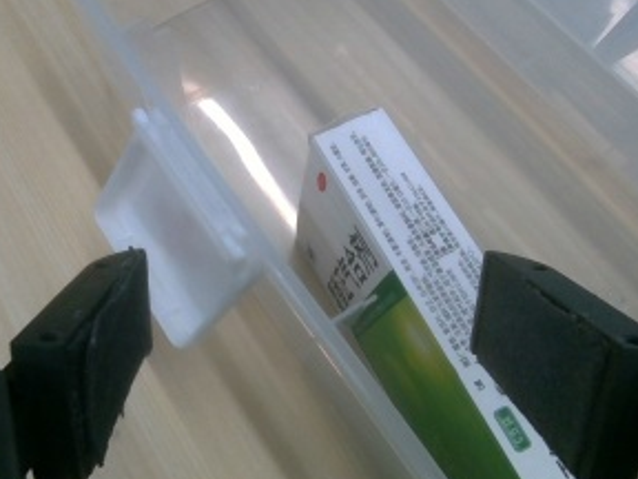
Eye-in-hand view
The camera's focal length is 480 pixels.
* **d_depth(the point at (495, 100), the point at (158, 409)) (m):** 0.084
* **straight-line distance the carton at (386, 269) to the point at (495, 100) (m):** 0.190
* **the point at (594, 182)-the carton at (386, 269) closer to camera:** carton at (386, 269)
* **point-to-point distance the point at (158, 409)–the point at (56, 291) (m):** 0.077
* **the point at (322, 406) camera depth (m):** 0.223
